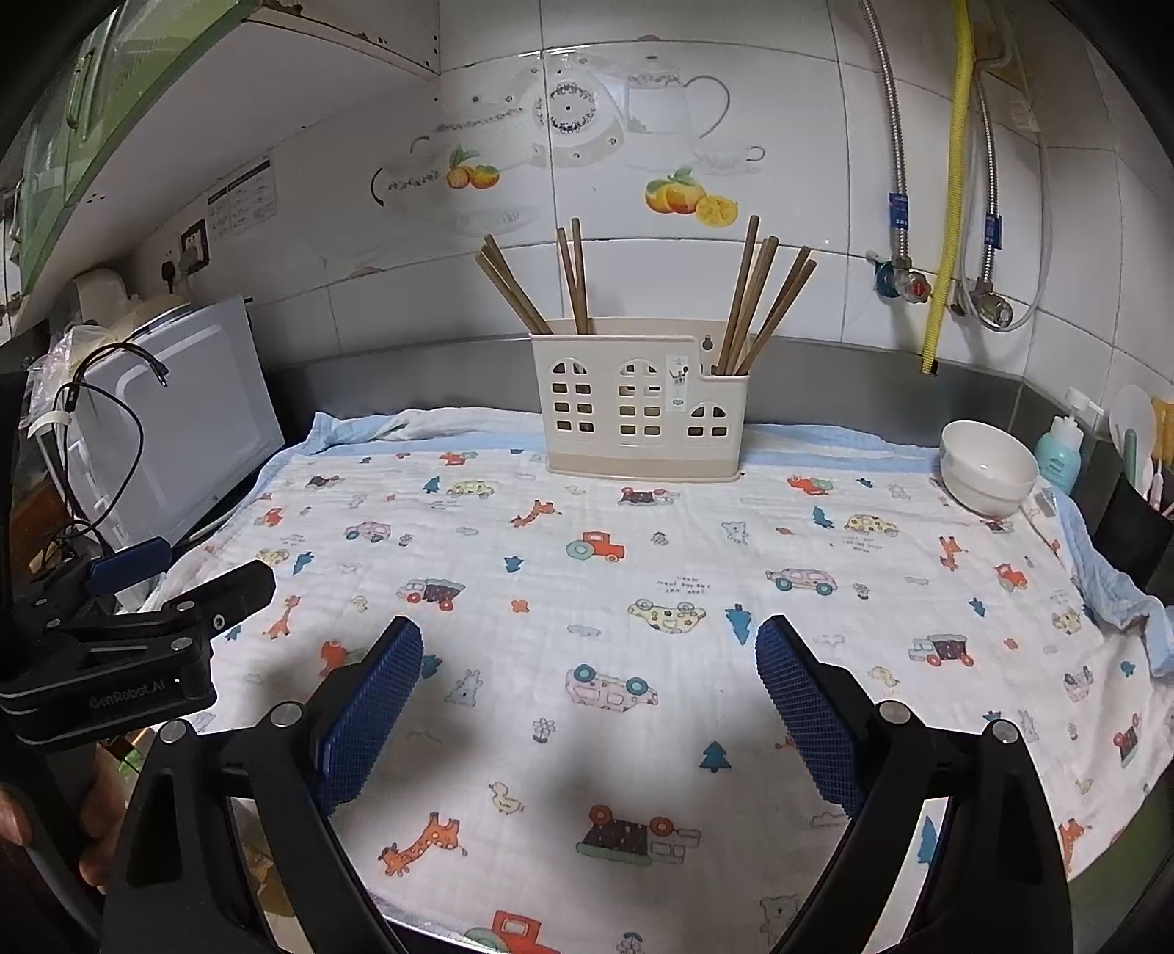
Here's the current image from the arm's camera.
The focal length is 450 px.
the cream plastic utensil holder broader than 4 inches
(yes/no)
yes

